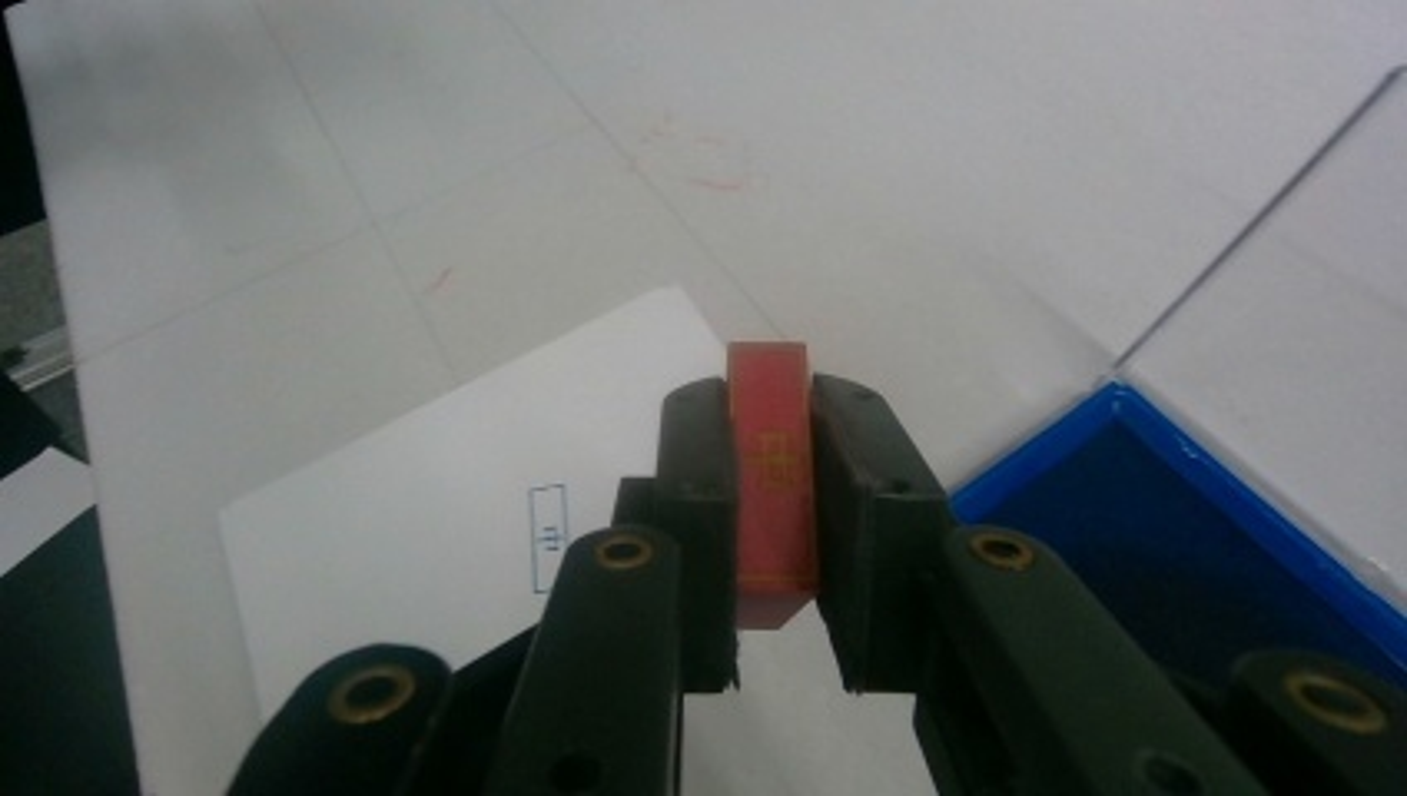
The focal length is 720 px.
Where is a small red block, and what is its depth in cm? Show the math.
Location: (771, 482)
Edge pixels: (768, 342), (777, 623)
Apparent size = sqrt((777 - 768)^2 + (623 - 342)^2) = 281 px
Real size ≈ 3.9 cm
Depth = focal length * real size / apparent size = 720 * 3.9 / 281 = 10.0 cm
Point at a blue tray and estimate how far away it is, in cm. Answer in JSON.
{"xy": [1196, 532], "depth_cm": 16.7}
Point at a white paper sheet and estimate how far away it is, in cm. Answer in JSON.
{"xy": [449, 532], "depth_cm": 19.7}
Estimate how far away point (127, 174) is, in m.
0.29
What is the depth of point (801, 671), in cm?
17.1
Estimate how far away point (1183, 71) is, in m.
0.27
